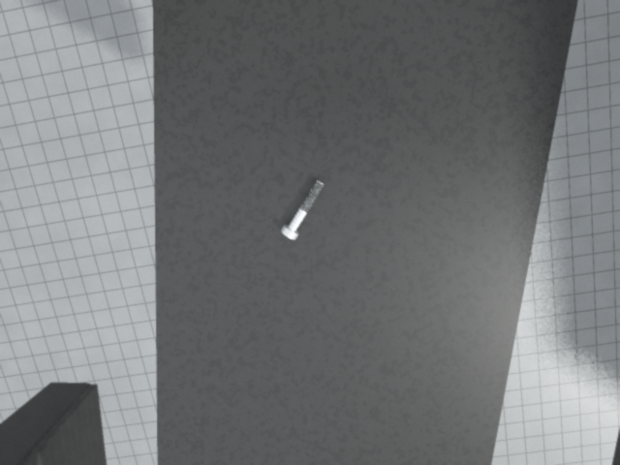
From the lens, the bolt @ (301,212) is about 28.3 cm away.
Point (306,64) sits 27.1 cm from the camera.
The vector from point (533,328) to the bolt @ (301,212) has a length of 18.0 cm.
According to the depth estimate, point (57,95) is 28.1 cm from the camera.
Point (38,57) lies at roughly 27.6 cm from the camera.
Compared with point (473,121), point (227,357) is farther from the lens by 4.2 cm.
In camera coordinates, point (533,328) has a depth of 30.4 cm.
